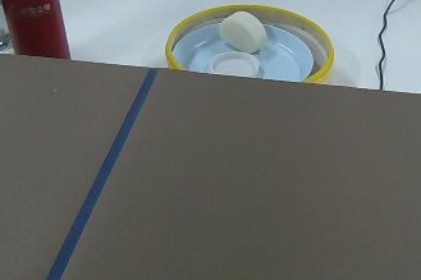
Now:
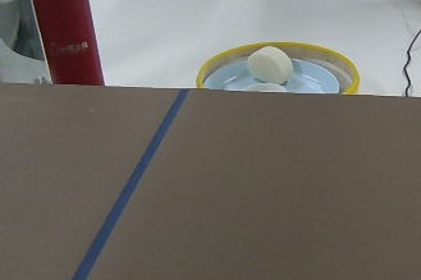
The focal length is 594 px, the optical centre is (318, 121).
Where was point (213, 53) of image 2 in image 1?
[183, 4]
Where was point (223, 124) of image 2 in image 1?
[192, 116]
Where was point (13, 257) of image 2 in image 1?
out of view
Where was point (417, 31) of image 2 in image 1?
out of view
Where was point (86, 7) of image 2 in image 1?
out of view
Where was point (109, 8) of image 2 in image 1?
out of view
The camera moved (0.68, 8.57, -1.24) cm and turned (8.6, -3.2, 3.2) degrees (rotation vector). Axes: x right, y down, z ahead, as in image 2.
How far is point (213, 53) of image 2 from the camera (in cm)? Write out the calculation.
Match in image 1: (183, 4)
Lens distortion: small
With the camera's turn undone = (183, 4) rotated by (-8.6, 3.2, -3.2) degrees = (216, 102)
Shift in y = 102 - 53 = 49 px
Pixels from centre = 102 - 121 = -19 px
Depth = (focal length × move down - pixels from centre × move ahead) / shift = (594 × 8.57 - (-19) × (-1.24)) / 49 = (5090.58 - 23.56) / 49 = 5067.02 / 49 = 103.4 cm
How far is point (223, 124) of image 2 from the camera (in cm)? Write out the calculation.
Match in image 1: (192, 116)
Lens distortion: small
With the camera's turn undone = (192, 116) rotated by (-8.6, 3.2, -3.2) degrees = (228, 211)
Shift in y = 211 - 124 = 87 px
Pixels from centre = 211 - 121 = 90 px
Depth = (focal length × move down - pixels from centre × move ahead) / shift = (594 × 8.57 - 90 × (-1.24)) / 87 = (5090.58 - (-111.6)) / 87 = 5202.18 / 87 = 59.8 cm
